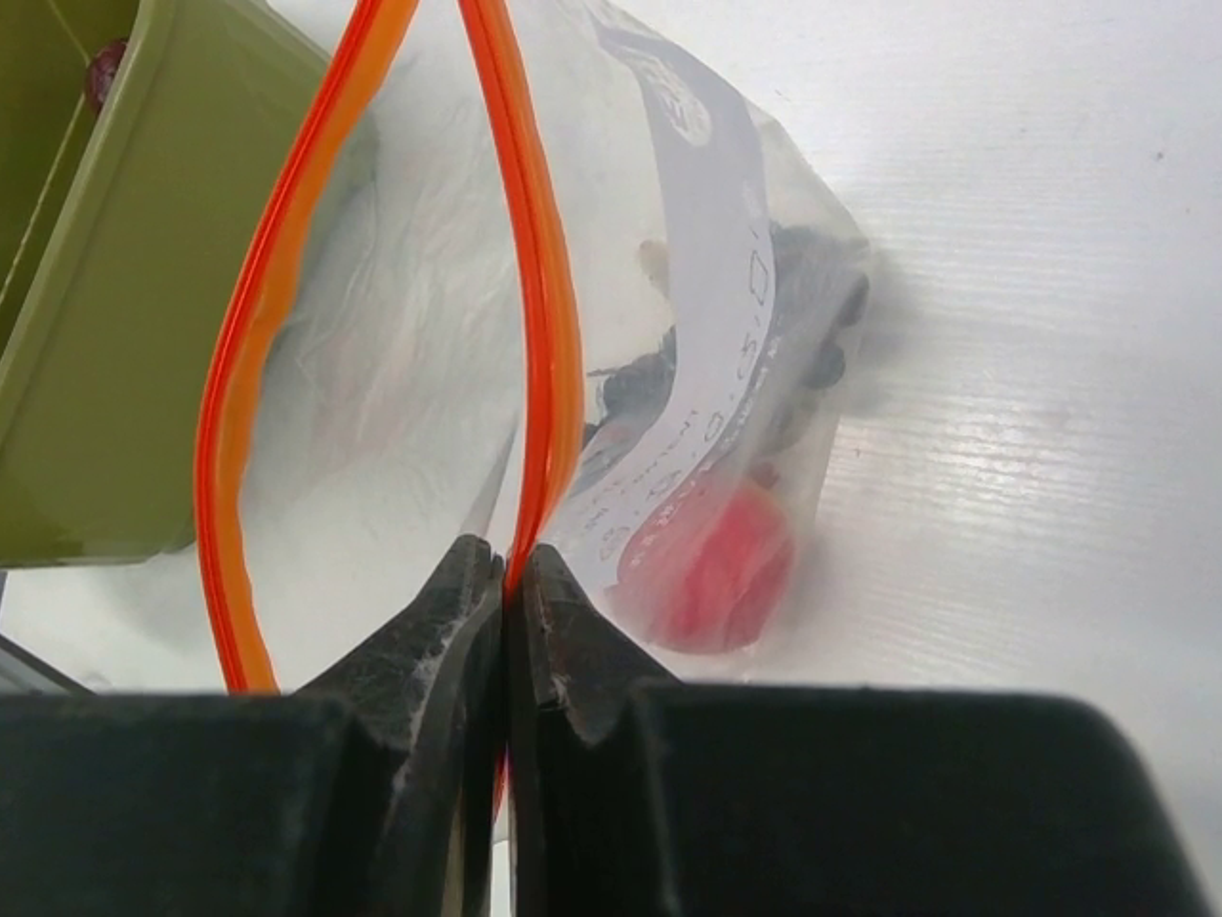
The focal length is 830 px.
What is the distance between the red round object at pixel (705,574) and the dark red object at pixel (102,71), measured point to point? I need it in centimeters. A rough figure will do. About 52 cm
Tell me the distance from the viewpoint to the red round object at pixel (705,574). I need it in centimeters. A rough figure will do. About 32 cm
